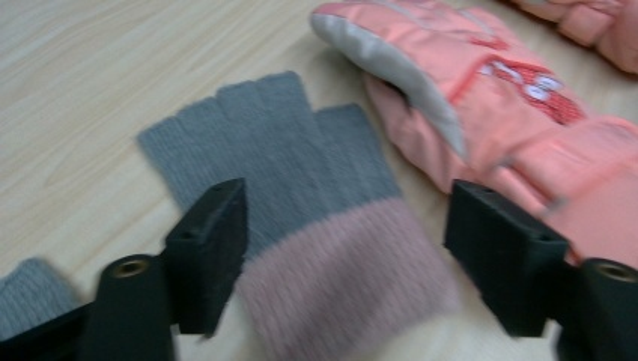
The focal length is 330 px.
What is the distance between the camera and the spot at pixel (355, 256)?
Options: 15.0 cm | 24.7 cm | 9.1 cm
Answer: 15.0 cm
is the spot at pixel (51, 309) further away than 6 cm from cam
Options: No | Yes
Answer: Yes
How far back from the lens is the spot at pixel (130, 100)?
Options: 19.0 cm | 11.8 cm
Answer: 19.0 cm
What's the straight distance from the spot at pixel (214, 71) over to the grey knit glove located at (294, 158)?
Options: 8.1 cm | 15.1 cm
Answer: 8.1 cm
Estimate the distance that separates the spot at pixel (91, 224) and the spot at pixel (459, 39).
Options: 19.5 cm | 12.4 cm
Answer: 19.5 cm
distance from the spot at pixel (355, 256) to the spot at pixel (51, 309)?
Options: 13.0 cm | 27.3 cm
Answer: 13.0 cm
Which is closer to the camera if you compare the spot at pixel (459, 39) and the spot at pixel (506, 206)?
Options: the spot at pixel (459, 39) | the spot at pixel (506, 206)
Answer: the spot at pixel (506, 206)
